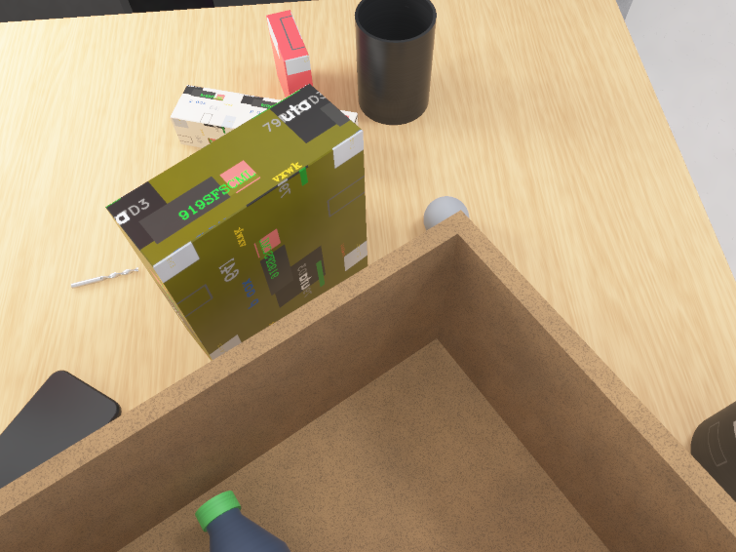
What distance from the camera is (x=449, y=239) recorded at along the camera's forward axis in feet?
1.288

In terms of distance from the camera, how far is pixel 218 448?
0.425 metres

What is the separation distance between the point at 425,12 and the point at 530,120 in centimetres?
16.0

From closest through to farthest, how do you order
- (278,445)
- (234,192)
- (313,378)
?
1. (234,192)
2. (313,378)
3. (278,445)

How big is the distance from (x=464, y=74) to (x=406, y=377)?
1.213 ft

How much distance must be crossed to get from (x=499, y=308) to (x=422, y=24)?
358 mm

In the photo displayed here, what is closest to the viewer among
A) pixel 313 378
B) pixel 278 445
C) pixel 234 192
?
pixel 234 192

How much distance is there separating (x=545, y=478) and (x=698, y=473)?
0.569ft

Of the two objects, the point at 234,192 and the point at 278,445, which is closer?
the point at 234,192

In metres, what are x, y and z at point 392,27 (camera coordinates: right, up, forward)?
(0.025, 0.259, 0.645)

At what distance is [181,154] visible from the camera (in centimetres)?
65.0

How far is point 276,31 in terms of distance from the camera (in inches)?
24.40

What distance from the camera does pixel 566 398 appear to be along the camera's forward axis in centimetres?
38.3

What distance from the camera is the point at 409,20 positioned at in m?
0.633

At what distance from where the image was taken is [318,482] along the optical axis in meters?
0.481

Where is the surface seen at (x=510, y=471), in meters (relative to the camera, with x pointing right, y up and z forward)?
(0.112, -0.154, 0.482)

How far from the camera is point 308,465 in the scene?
0.487m

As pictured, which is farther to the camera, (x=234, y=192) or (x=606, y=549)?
(x=606, y=549)

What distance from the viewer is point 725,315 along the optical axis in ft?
1.798

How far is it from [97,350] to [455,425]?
0.317 meters

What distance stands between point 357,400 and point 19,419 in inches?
10.93

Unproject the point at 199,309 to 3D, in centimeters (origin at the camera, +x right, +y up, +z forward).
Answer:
(-11.7, -2.4, 42.9)
